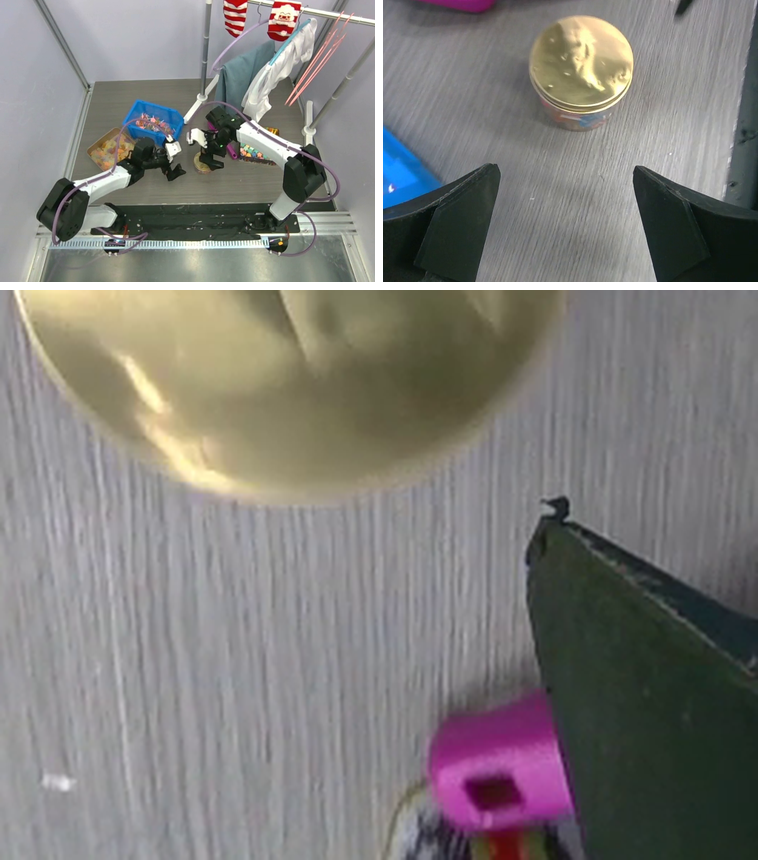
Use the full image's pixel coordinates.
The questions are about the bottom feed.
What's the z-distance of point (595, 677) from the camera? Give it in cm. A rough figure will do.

13 cm.

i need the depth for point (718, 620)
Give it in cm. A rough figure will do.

11 cm.

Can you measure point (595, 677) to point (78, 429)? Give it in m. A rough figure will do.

0.15 m.

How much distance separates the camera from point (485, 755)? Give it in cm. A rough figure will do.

27 cm.

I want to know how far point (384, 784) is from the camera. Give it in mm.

298 mm.

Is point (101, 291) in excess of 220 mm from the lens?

Nope.

